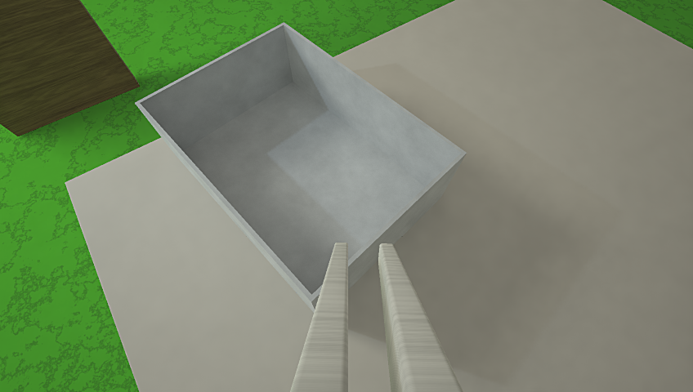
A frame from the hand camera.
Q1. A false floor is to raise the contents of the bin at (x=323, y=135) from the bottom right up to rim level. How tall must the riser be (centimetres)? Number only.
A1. 11.1

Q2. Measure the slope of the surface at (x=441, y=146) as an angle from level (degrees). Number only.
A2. 90

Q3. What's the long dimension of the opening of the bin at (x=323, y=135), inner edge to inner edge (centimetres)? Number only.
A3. 33.7

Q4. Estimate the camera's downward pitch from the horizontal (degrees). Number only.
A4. 62

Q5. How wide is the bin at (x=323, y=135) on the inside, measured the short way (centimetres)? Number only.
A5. 23.8

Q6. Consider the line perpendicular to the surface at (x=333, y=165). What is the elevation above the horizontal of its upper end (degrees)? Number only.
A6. 90

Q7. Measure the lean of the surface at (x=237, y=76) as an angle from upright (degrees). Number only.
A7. 0

